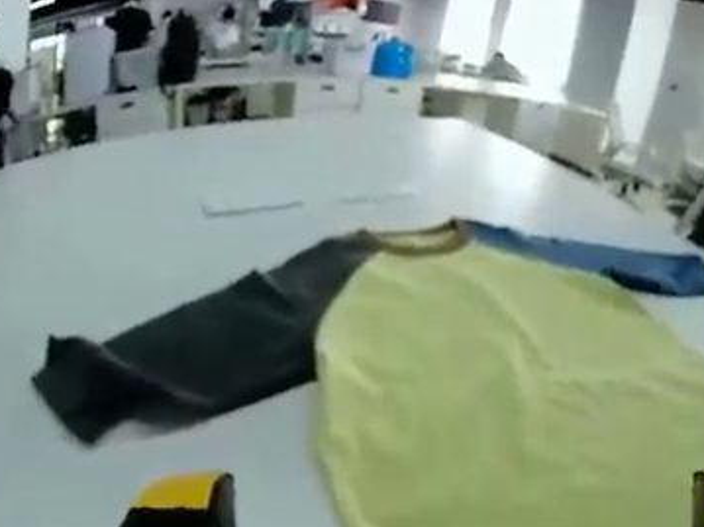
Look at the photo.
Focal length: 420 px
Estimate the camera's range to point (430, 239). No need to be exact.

approx. 0.47m

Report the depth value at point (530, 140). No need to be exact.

approx. 2.90m

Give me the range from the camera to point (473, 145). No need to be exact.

approx. 0.92m

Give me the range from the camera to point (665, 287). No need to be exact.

approx. 0.40m

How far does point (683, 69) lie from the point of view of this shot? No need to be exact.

approx. 3.21m

